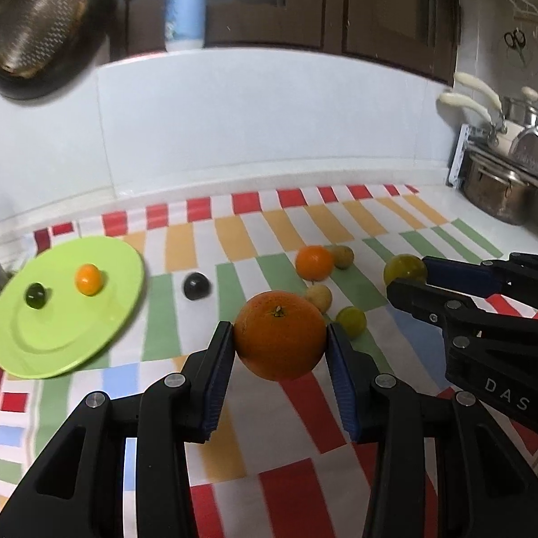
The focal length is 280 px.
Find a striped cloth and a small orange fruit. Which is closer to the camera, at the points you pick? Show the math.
Striped cloth: at (278, 455), depth ~ 15.3 cm
Small orange fruit: at (313, 260), depth ~ 27.8 cm
Comparison: 15.3 < 27.8
Closer: striped cloth
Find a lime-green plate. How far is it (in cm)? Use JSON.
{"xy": [64, 327], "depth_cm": 21.5}
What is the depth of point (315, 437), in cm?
16.5
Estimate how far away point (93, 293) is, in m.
0.251
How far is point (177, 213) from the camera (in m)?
0.393
